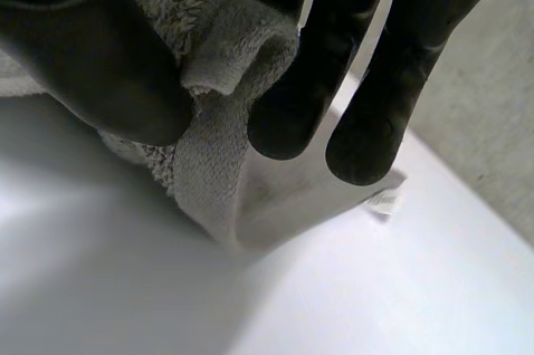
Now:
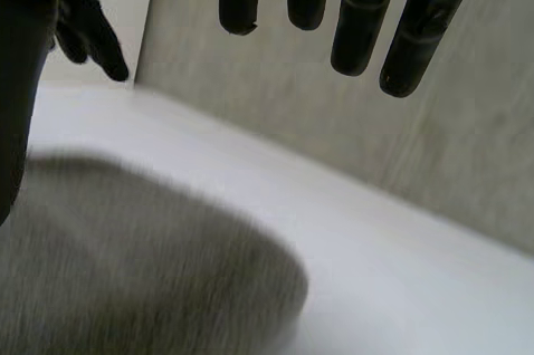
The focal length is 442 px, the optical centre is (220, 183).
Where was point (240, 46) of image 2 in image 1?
out of view
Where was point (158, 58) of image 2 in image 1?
out of view
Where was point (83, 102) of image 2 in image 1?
out of view
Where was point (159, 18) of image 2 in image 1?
out of view
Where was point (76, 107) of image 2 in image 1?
out of view
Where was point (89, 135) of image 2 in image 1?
out of view
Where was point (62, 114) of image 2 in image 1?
out of view
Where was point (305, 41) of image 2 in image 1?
out of view
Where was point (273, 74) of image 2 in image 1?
out of view
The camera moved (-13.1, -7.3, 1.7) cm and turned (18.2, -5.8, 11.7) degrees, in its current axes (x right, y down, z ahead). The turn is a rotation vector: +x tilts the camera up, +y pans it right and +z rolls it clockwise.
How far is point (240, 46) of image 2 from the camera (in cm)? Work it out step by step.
Match in image 1: out of view, so can't triangulate
Depth: about 78.3 cm
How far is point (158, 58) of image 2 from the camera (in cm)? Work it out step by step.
Match in image 1: out of view, so can't triangulate
Depth: about 90.7 cm
